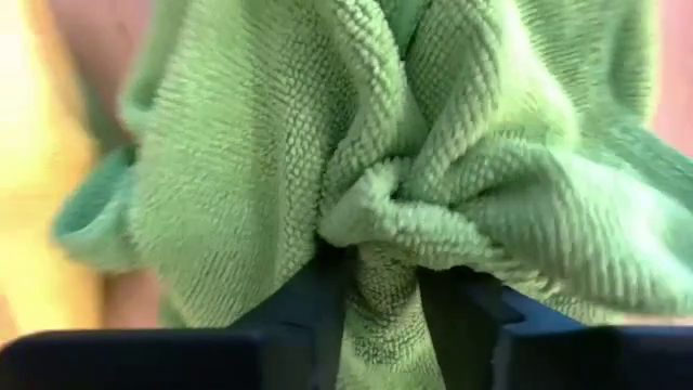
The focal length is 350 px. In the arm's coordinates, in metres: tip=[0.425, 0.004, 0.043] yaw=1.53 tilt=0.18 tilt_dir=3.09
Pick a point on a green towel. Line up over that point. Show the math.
Green towel: at (379, 221)
Spot straight below the gripper: (386, 255)
Offset right in the image ≈ -0.005 m
Offset up in the image ≈ 0.021 m
Image right, in the arm's axes = (cos(yaw), sin(yaw)) = (cos(1.53), sin(1.53)) = (0.041, 0.999)
Image up, in the arm's axes = (-sin(yaw), cos(yaw)) = (-0.999, 0.041)
Move = offset right × image right + offset up × image up = -0.005 × (0.041, 0.999) + 0.021 × (-0.999, 0.041) = (-0.021, -0.004) m
Goal = tip + move = (0.425, 0.004) + (-0.021, -0.004) = (0.404, 0.000) m
Distance to move = √((-0.021)² + (-0.004)²) = 0.021 m
Lined up to begin with (within 0.02 m)? 0.021 ≥ 0.02, so no
